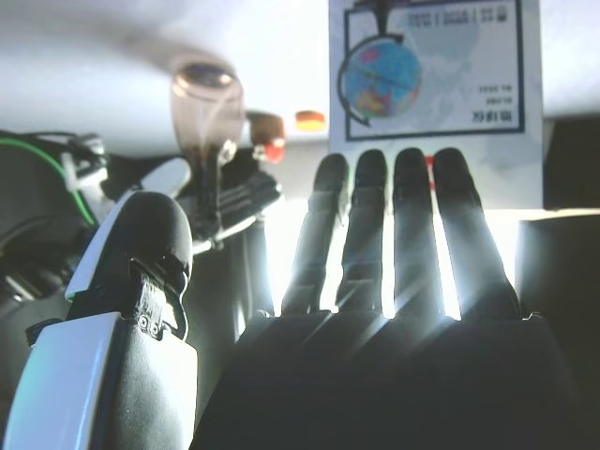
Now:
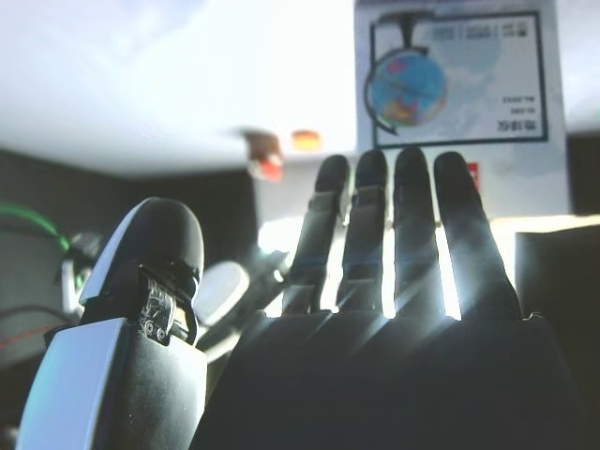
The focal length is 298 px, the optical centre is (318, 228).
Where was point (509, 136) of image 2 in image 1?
[484, 127]
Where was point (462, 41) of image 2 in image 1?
[439, 27]
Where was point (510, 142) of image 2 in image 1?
[485, 134]
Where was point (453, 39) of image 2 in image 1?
[429, 26]
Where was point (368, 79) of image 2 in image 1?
[342, 68]
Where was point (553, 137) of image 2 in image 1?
[529, 128]
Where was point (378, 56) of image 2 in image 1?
[352, 44]
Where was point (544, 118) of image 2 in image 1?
[521, 108]
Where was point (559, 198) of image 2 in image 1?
[534, 191]
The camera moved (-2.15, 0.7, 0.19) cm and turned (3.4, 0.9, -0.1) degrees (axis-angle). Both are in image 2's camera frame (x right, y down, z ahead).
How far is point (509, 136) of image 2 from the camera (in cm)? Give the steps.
Match in image 1: (484, 127)
Lens distortion: small
With the camera's turn undone = (484, 127) rotated by (-3.4, -0.9, 0.1) degrees = (475, 147)
Parallax in x = 475 - 509 = -34 px
Pixels from centre = 475 - 318 = 157 px
Depth = (focal length × move right - pixels from centre × move ahead) / parallax = (298 × (-2.15) - 157 × 0.19) / (-34) = (-640.7 - 29.83) / (-34) = -670.53 / (-34) = 19.7 cm
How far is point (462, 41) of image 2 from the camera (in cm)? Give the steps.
Match in image 1: (439, 27)
Lens distortion: too large to triangulate
Depth ≈ 19.6 cm
